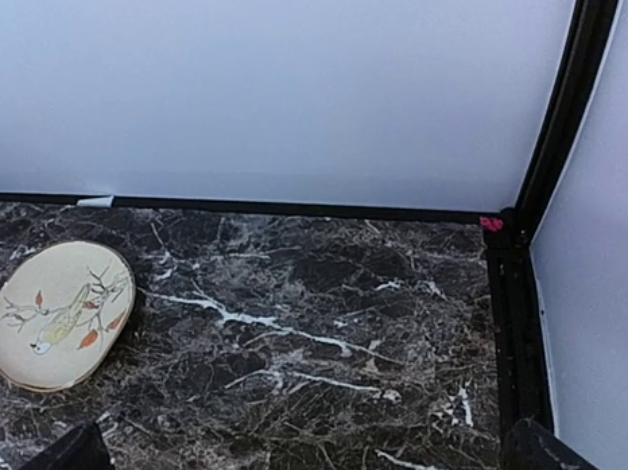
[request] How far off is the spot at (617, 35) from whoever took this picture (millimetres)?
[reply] 328
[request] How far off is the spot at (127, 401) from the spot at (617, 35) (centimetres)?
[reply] 58.4
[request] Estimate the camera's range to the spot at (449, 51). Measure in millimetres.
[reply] 411
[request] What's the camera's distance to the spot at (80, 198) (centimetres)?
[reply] 61.9
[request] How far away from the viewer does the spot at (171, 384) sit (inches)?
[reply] 16.9
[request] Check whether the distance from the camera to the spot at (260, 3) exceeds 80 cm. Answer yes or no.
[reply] No
